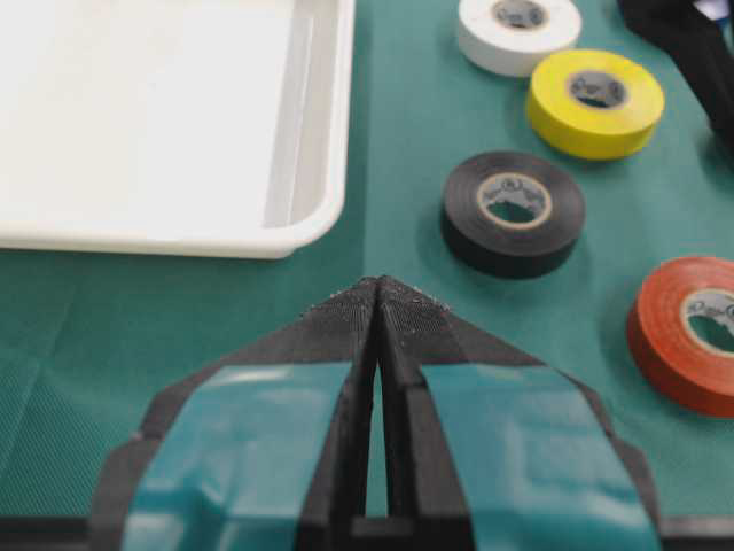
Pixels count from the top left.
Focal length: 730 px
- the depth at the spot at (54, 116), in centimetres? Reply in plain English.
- The range from the camera to the spot at (54, 116) is 36.2 centimetres.
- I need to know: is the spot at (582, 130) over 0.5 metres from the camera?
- no
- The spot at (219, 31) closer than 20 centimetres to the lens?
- no
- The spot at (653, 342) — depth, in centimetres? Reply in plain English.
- Looking through the camera, the spot at (653, 342) is about 27.5 centimetres away.
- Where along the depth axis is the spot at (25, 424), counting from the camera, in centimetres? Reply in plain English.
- Seen from the camera, the spot at (25, 424) lies at a depth of 26.0 centimetres.
